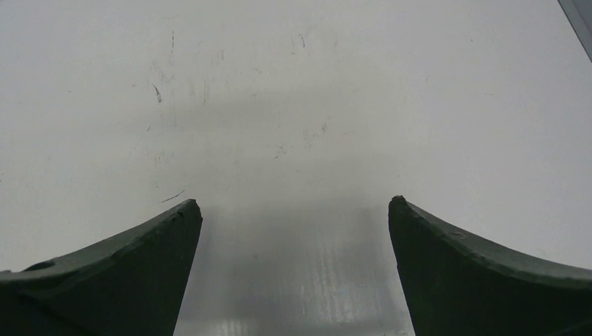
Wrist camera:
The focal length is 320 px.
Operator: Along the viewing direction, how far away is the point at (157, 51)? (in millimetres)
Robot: 205 mm
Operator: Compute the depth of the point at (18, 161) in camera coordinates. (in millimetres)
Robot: 180 mm
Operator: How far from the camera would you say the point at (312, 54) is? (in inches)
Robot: 8.1 in
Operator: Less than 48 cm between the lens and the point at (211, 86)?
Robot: Yes
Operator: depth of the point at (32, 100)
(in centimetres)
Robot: 19.2 cm
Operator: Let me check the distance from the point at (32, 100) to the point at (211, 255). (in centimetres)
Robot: 14.8 cm
